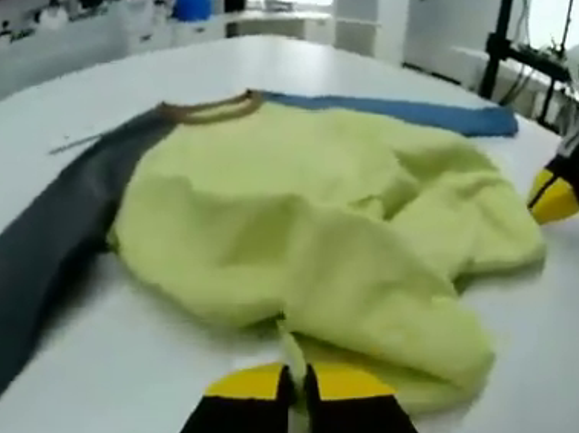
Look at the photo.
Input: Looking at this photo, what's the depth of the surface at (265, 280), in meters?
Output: Maybe 0.148 m.
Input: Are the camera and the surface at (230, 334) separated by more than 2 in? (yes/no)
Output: Yes.
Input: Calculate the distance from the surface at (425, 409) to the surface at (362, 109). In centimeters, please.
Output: I get 36.5 cm.
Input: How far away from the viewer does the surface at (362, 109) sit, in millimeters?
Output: 400 mm from the camera.
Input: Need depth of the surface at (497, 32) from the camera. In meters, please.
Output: Roughly 0.604 m from the viewpoint.
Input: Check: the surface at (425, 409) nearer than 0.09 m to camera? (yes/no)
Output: No.
